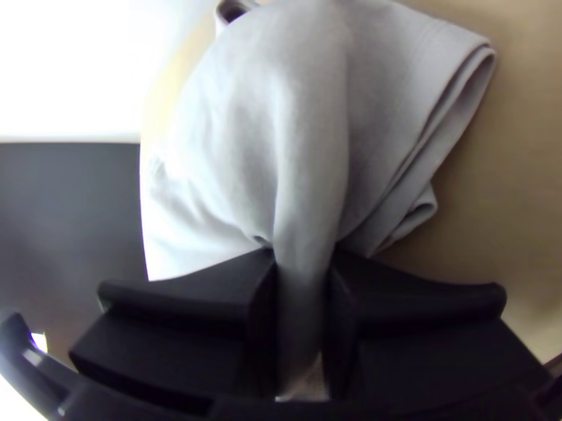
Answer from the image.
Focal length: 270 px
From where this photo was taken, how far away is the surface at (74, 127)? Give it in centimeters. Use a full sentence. The distance from the camera to the surface at (74, 127) is 66.2cm.
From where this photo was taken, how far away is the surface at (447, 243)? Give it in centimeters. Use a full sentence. The distance from the camera to the surface at (447, 243) is 7.3cm.
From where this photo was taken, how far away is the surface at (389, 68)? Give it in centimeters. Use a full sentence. The distance from the camera to the surface at (389, 68) is 7.6cm.
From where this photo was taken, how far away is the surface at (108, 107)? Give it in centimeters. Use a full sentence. The distance from the camera to the surface at (108, 107) is 53.6cm.
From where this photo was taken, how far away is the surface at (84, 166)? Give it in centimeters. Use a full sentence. The distance from the camera to the surface at (84, 166) is 128.7cm.
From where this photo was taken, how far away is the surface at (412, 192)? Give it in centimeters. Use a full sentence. The distance from the camera to the surface at (412, 192) is 7.5cm.
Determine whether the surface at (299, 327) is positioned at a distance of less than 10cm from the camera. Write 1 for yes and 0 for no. 1
